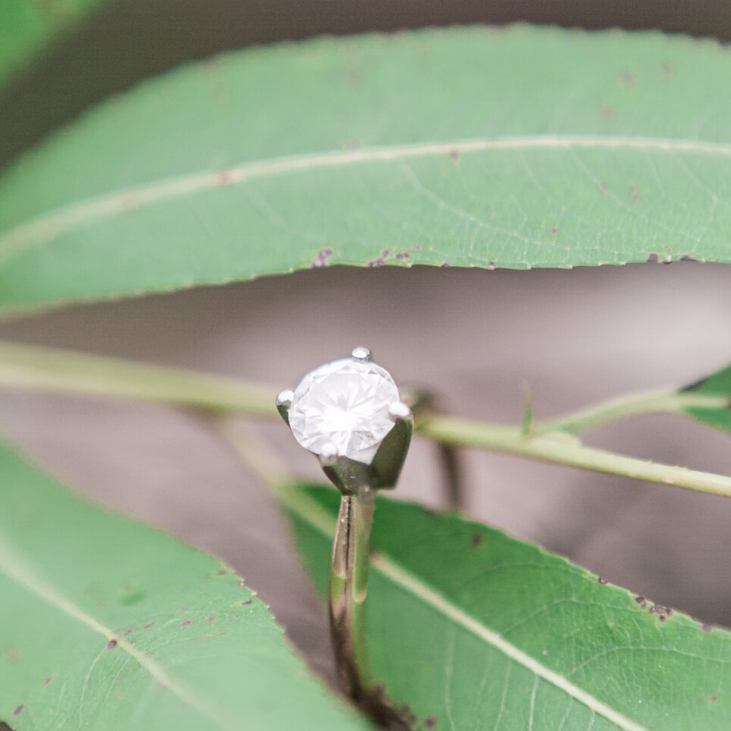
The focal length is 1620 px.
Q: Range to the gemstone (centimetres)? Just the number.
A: 10.0
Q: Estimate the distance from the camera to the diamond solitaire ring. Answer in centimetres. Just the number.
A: 9.9
